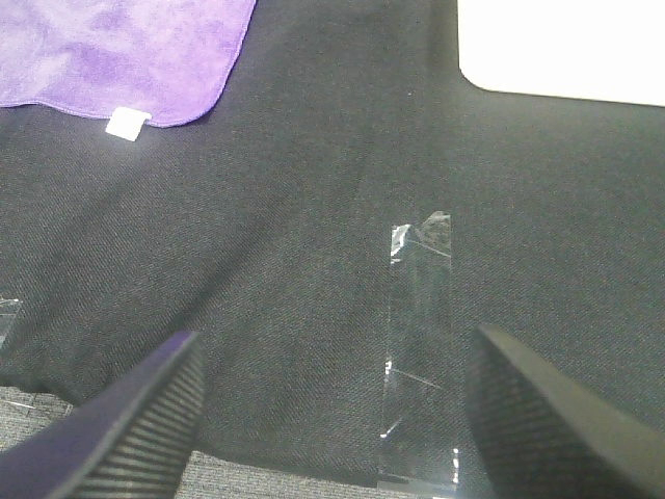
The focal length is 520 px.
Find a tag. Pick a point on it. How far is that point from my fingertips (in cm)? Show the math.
Where the fingertips would meet: pixel (333, 366), depth ≈ 12.0 cm
Tag: pixel (128, 124), depth ≈ 45.0 cm
Ahead = object depth - fingertip depth = 45.0 - 12.0 = 33.0 cm
Right of the fingertips ≈ -17.6 cm
Down from the fingertips ≈ -12.4 cm
Total distance = √(ahead² + right² + down²) = √(33.0² + (-17.6)² + (-12.4)²) = 39.4 cm
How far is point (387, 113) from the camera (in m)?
0.46
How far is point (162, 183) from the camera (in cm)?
41.6
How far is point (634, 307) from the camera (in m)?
0.36
